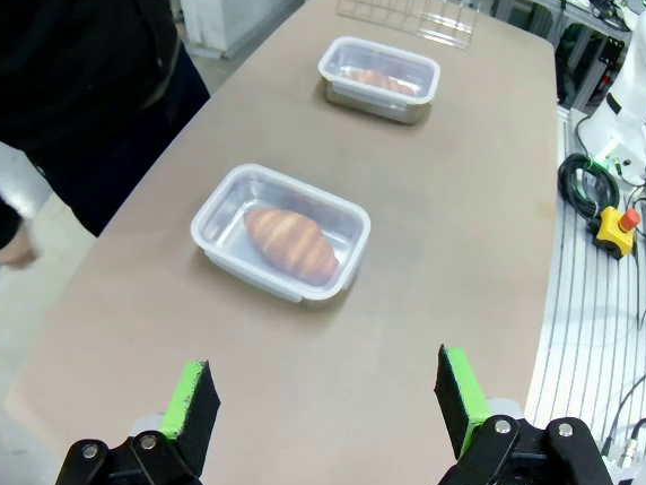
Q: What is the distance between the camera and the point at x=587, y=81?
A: 179 cm
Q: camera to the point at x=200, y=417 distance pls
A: 12 cm
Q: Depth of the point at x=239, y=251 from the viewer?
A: 51 cm
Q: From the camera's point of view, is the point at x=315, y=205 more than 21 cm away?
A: yes
